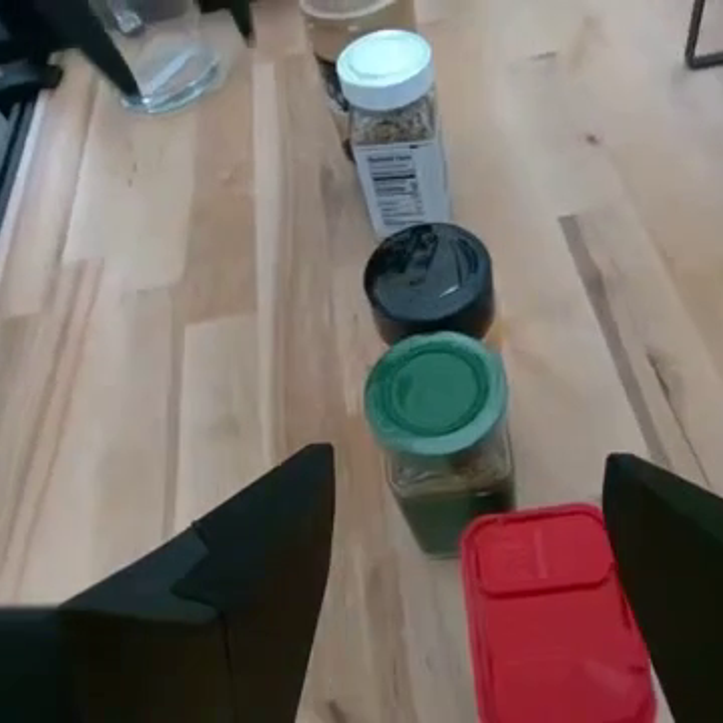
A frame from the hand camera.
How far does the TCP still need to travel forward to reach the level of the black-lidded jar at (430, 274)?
12.3 cm.
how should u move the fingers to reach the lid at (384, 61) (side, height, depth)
Left: 2.4 cm, up: 8.2 cm and forward: 23.1 cm.
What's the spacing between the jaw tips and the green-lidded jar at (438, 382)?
9.4 cm.
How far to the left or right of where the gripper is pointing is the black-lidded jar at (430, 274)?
Left: 0.5 cm.
